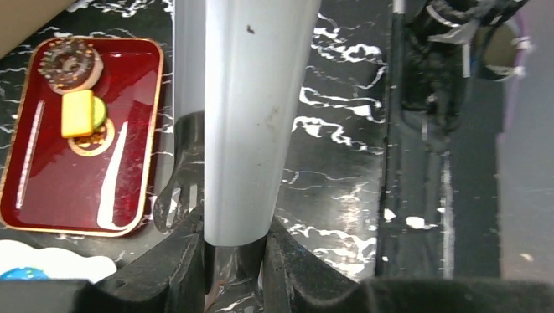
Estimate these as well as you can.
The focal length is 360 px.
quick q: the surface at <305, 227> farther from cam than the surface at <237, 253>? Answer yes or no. yes
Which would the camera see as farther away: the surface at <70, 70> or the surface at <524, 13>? the surface at <524, 13>
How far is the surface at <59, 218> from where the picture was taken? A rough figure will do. 38 cm
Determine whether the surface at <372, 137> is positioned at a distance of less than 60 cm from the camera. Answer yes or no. yes
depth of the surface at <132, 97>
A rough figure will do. 43 cm
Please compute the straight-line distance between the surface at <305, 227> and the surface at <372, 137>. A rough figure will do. 13 cm
